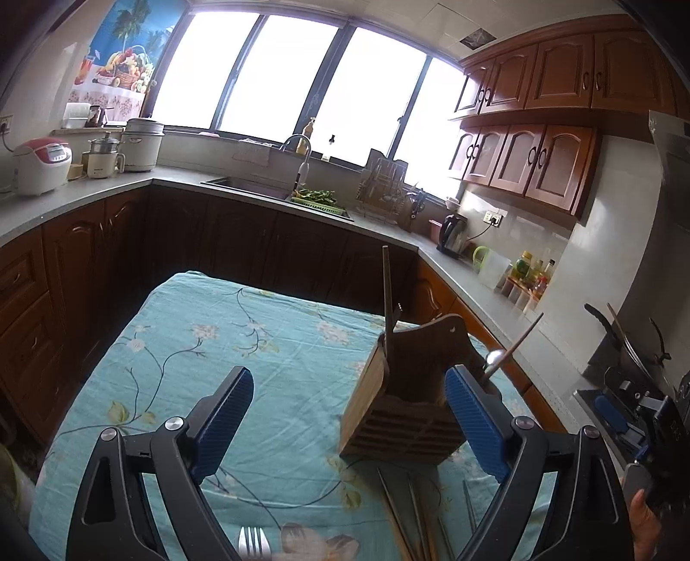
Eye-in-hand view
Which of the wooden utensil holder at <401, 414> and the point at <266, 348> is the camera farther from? The point at <266, 348>
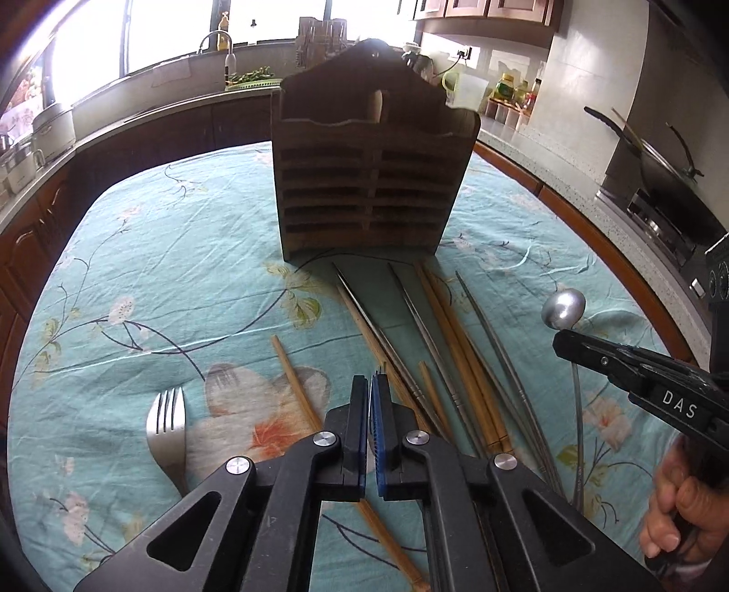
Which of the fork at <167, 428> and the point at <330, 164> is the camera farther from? The point at <330, 164>
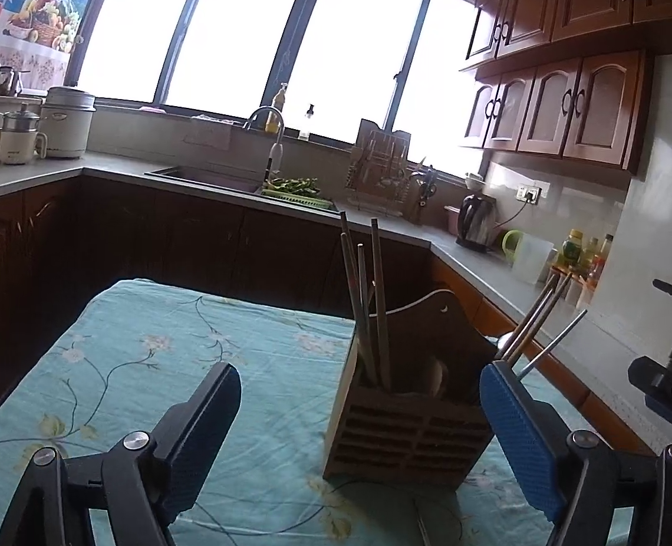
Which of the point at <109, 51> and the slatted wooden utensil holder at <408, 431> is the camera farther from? The point at <109, 51>
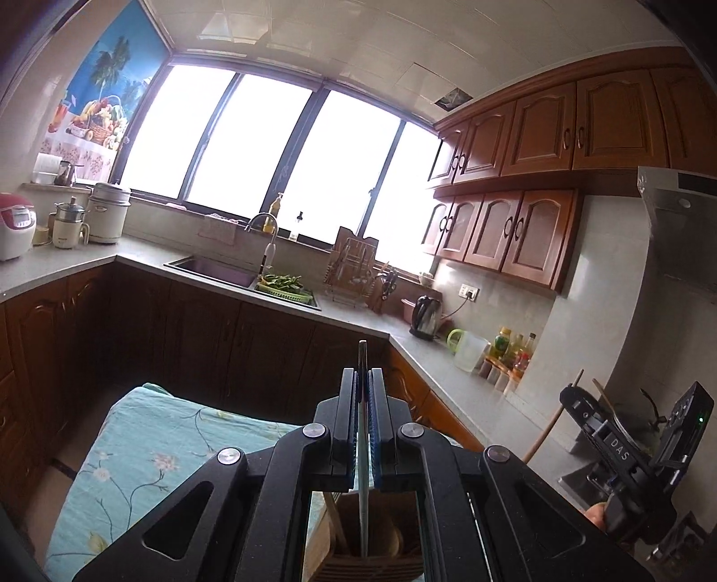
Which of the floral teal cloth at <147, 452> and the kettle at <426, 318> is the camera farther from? The kettle
